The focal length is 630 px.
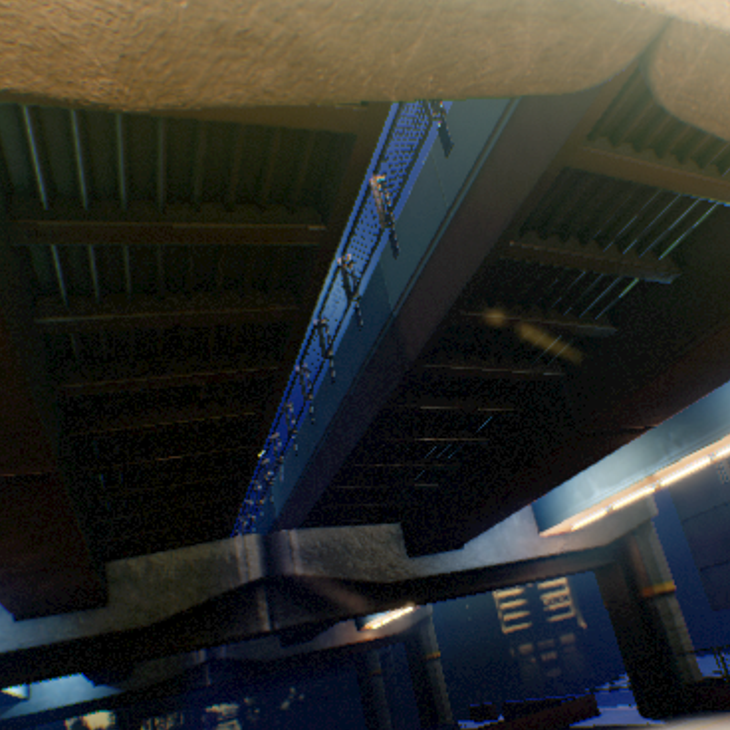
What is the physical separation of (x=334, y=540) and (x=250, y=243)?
14542 millimetres

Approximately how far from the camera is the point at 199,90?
3590 mm

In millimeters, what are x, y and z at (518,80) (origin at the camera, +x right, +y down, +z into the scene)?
(1085, -1891, 4499)

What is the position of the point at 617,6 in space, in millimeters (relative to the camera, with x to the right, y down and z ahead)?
(1678, -2285, 4271)

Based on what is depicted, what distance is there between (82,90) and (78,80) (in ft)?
0.17

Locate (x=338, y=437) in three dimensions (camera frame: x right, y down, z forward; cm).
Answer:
(-57, 196, 1631)

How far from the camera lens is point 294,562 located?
787 inches

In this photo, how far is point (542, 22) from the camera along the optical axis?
13.5 feet

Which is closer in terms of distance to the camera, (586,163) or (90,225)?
(90,225)

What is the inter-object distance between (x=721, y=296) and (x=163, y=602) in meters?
16.5

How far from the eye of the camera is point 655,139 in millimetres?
8055

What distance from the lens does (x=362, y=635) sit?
145ft

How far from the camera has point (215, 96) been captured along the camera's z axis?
366cm

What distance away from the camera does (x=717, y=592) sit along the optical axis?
3238 cm

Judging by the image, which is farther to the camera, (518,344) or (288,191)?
(518,344)

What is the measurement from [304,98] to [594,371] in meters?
9.53

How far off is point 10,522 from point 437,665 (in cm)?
4117

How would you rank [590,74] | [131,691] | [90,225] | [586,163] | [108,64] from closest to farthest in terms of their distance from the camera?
[108,64] → [590,74] → [90,225] → [586,163] → [131,691]

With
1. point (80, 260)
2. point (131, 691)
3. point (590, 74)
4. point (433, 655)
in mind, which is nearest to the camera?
point (590, 74)

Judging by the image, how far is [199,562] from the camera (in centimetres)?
1929

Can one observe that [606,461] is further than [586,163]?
Yes

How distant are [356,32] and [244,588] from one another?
61.8 ft

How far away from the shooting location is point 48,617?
694 inches
